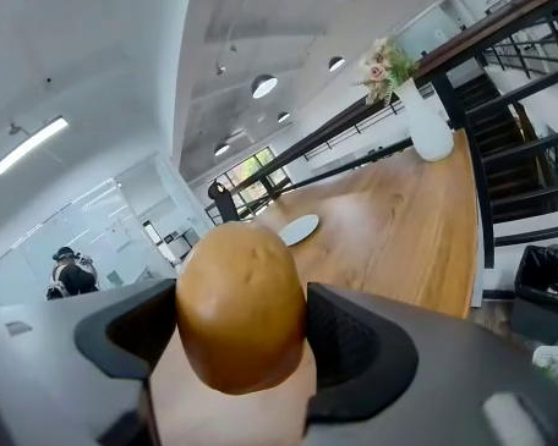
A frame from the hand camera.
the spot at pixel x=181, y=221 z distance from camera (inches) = 221.9
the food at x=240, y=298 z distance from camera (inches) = 3.0
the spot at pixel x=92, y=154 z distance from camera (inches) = 83.0
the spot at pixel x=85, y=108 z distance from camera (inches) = 62.5
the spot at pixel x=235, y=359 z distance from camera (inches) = 2.9
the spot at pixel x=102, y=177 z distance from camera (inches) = 88.0
